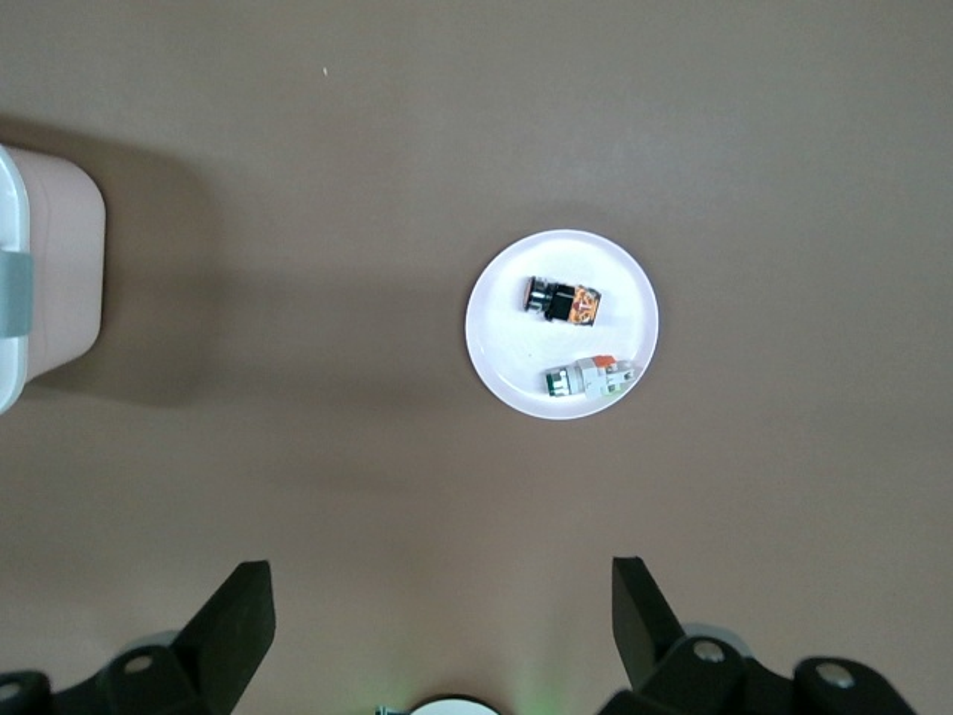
**In this wrist-cam shot, should you move up or down to point straight at the switch at (x=565, y=300)? Reply in plain English.**
From the wrist cam's viewpoint, getting the tool on the switch at (x=565, y=300) means going up.

**Depth to the switch at (x=565, y=300), please. Measure in metres. Reply in plain English.**
From where the picture was taken, the switch at (x=565, y=300) is about 0.538 metres away.

**To grab the switch at (x=565, y=300), do I steer left or right? Reply in plain English.**
In this image, the switch at (x=565, y=300) sits on the gripper's right.

